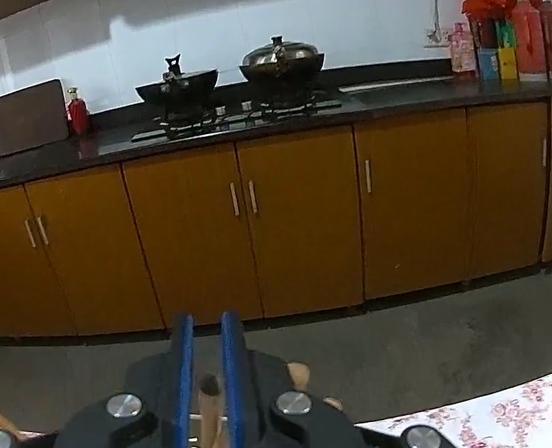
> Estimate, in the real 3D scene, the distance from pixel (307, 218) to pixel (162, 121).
The straight-line distance between pixel (307, 218) and pixel (162, 121) is 0.69 m.
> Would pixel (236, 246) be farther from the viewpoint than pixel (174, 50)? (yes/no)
no
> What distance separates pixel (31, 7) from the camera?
From the lens, pixel (31, 7) is about 1.51 m away.
